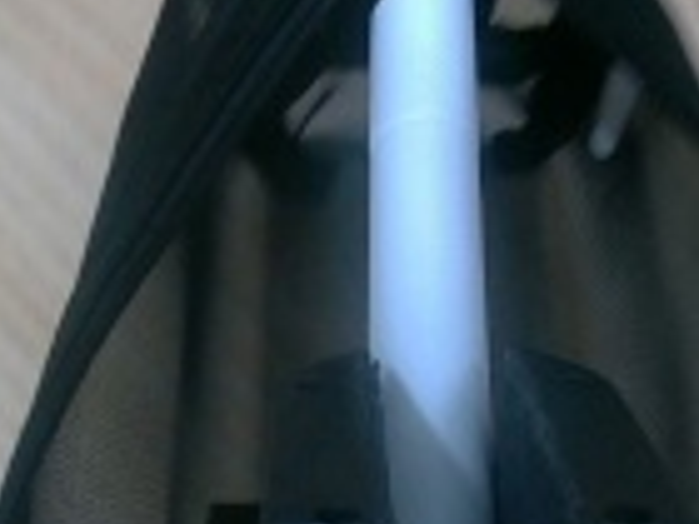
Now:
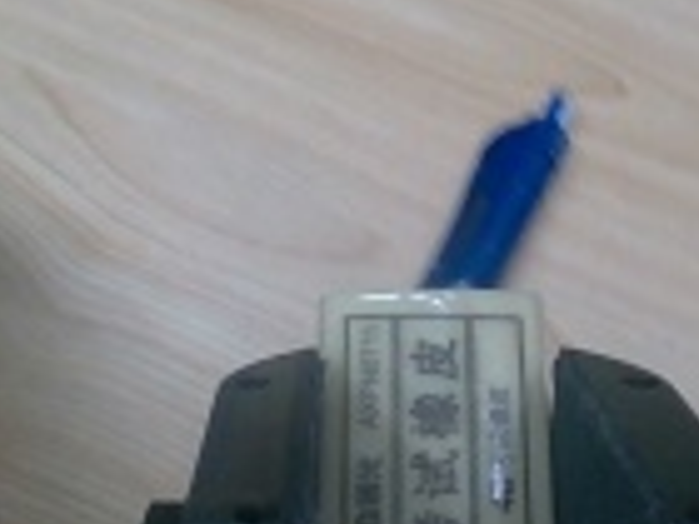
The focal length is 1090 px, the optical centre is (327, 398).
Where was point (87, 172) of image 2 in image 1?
out of view
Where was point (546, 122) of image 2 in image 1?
out of view
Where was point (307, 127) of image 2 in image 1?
out of view
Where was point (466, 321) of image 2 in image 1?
out of view
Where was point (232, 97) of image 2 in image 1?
out of view
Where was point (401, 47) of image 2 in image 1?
out of view
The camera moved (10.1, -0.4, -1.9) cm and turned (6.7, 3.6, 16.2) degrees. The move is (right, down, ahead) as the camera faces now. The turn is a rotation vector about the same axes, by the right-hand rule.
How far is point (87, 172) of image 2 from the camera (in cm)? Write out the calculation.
Match in image 1: out of view, so can't triangulate
Depth ≈ 24.1 cm
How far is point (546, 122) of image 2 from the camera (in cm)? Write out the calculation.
Match in image 1: out of view, so can't triangulate
Depth ≈ 22.4 cm
